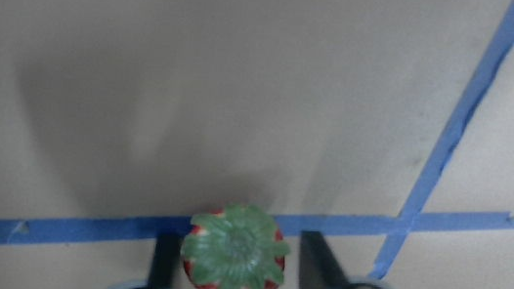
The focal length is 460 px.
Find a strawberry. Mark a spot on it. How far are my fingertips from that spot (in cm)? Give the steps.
Where the fingertips would meet: at (241, 260), depth ≈ 15.9 cm
Strawberry: at (235, 248), depth ≈ 13.1 cm
Forward = object depth - fingertip depth = 13.1 - 15.9 = -2.8 cm
Right of the fingertips ≈ -0.4 cm
Down from the fingertips ≈ -1.0 cm
Straight-line distance = sqrt(forward^2 + right^2 + down^2) = sqrt((-2.8)^2 + (-0.4)^2 + (-1.0)^2) = 3.0 cm
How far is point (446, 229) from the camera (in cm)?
18.7
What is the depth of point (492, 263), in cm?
21.1
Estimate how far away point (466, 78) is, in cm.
14.6
